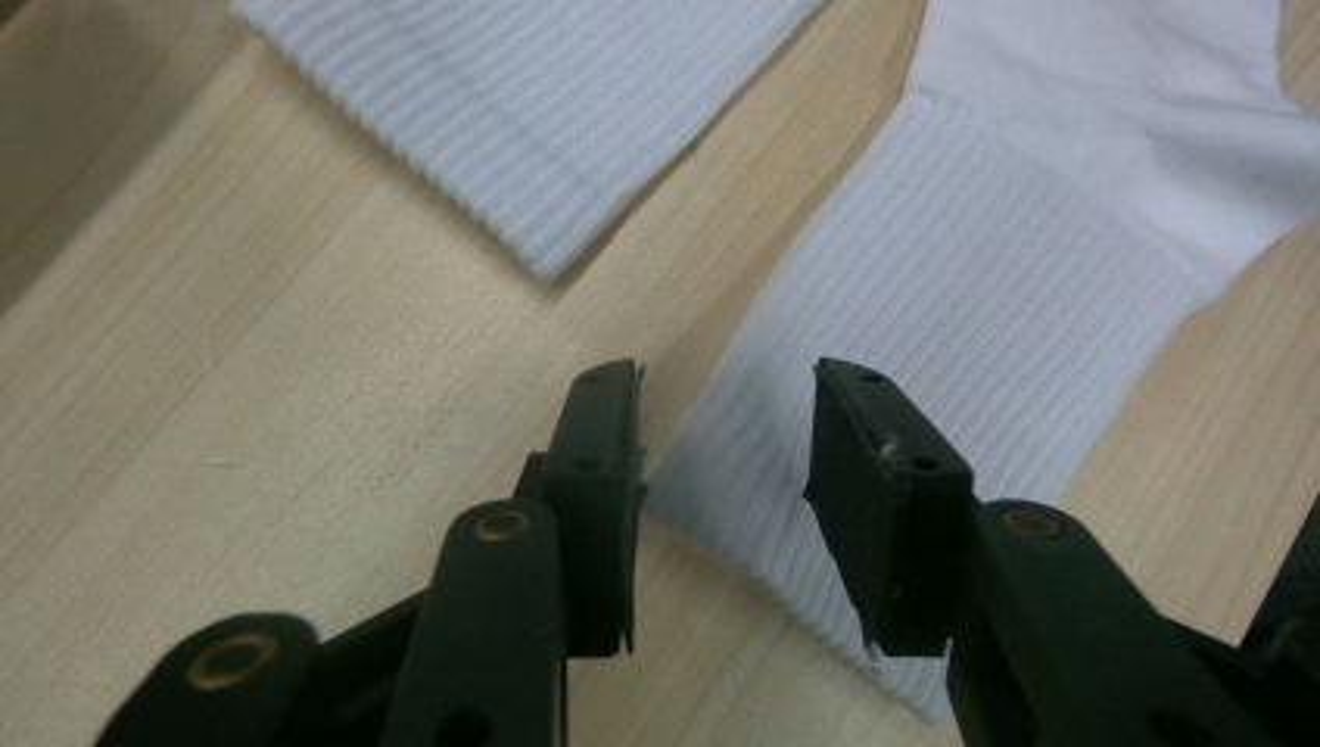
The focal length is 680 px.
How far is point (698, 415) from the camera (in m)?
0.127
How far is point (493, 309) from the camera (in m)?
0.124
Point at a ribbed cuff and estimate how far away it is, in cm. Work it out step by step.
Pixel: (963, 278)
Opposite edges: (761, 298), (1064, 485)
Size in pixels = sqrt((1064 - 761)^2 + (485 - 298)^2) = 356 px
Actual size ≈ 7.3 cm
Distance = focal length * actual size / size in pixels = 680 * 7.3 / 356 = 13.9 cm
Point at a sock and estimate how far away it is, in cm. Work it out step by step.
Pixel: (1084, 172)
Opposite edges: (847, 177), (1132, 383)
Size in pixels = sqrt((1132 - 847)^2 + (383 - 177)^2) = 352 px
Actual size ≈ 7.5 cm
Distance = focal length * actual size / size in pixels = 680 * 7.5 / 352 = 14.5 cm
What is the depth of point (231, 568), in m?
0.113
